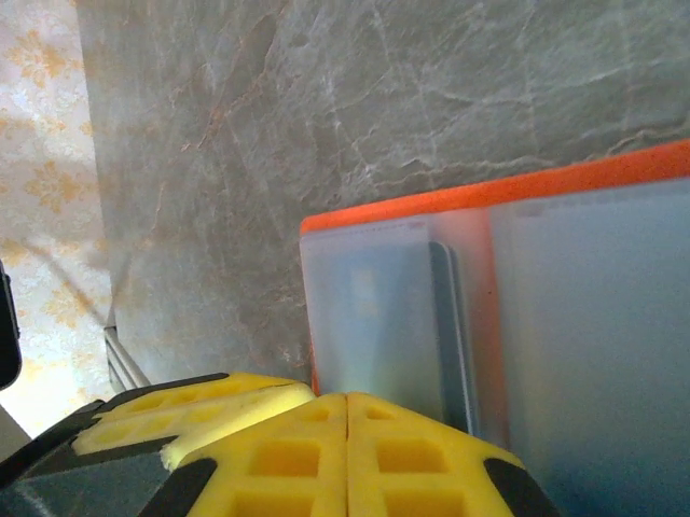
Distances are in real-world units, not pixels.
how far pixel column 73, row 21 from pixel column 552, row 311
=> 608mm
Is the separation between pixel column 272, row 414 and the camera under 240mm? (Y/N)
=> Y
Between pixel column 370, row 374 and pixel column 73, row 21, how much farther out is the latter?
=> 373mm
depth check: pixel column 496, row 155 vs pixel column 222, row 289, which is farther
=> pixel column 222, row 289
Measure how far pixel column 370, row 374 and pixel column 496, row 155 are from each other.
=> 61mm
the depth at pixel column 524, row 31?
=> 69mm
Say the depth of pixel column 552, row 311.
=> 67mm
